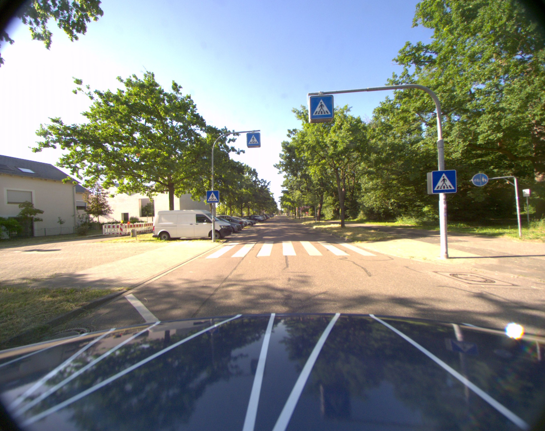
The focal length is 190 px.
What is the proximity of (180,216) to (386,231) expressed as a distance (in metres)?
15.3

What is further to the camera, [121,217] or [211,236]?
[121,217]

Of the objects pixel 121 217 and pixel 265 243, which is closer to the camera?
pixel 265 243

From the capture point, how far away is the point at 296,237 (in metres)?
14.1

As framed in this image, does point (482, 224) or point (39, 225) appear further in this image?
point (39, 225)

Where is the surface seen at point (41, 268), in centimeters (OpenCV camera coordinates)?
(-840, 184, 692)

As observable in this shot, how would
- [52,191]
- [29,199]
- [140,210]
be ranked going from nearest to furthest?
[29,199] → [52,191] → [140,210]

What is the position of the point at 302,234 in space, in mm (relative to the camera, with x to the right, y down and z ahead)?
(2387, 1438, 16095)

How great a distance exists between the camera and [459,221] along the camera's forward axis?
17.3 m

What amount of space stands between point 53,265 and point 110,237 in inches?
475

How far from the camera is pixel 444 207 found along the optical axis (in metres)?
17.3

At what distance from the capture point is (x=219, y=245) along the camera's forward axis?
36.9ft

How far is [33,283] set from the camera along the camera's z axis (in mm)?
5295

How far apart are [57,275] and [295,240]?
10278 mm

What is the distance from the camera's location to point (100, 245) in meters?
12.1

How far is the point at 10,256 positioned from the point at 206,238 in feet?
29.9

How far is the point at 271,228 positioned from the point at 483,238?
17908 millimetres

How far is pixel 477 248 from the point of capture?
8019mm

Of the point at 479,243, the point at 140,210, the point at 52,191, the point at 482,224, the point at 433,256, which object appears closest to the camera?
the point at 433,256

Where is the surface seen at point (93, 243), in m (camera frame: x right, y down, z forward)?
(-12.42, 1.81, 13.22)

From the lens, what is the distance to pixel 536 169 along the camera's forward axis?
13712 millimetres

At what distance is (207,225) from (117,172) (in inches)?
276

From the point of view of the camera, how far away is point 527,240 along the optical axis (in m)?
8.35
